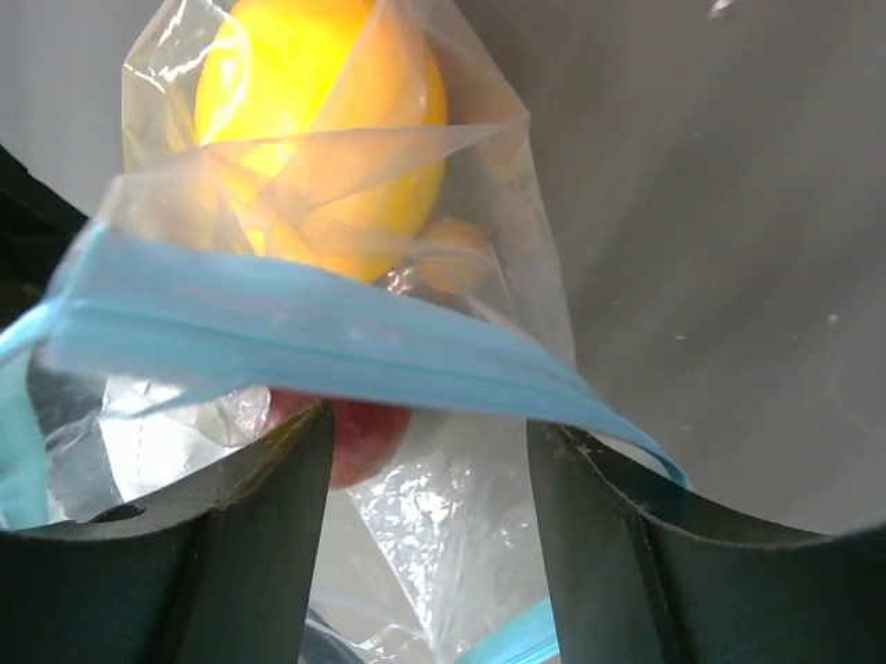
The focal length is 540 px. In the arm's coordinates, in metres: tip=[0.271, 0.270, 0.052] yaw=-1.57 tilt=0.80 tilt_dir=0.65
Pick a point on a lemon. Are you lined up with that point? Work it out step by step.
Lemon: at (326, 123)
Where the gripper would land if lowered straight down: (496, 369)
Gap right in the image ≈ -0.028 m
Gap up in the image ≈ 0.074 m
Image right, in the arm's axes = (cos(yaw), sin(yaw)) = (cos(-1.57), sin(-1.57)) = (0.001, -1.000)
Image up, in the arm's axes = (-sin(yaw), cos(yaw)) = (1.000, 0.001)
Move = gap right × image right + gap up × image up = -0.028 × (0.001, -1.000) + 0.074 × (1.000, 0.001) = (0.074, 0.028) m
Goal = tip + move = (0.271, 0.270) + (0.074, 0.028) = (0.345, 0.298) m
Distance to move = √(0.074² + 0.028²) = 0.079 m
Lined up (within 0.02 m)? 0.079 ≥ 0.02, so no
